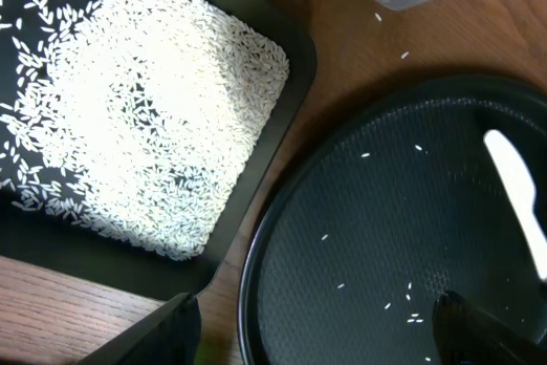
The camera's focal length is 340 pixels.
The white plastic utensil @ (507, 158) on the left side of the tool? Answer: No.
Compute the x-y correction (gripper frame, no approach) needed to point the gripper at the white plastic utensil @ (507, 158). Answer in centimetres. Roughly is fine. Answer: right 16, down 3
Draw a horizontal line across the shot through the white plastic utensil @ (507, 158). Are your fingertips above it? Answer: No.
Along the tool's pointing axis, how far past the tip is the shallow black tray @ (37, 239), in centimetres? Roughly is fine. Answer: 10
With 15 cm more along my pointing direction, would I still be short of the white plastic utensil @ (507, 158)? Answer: Yes.
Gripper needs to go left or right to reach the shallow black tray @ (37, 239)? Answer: left
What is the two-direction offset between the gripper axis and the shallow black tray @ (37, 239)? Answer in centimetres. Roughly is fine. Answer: left 17, down 4
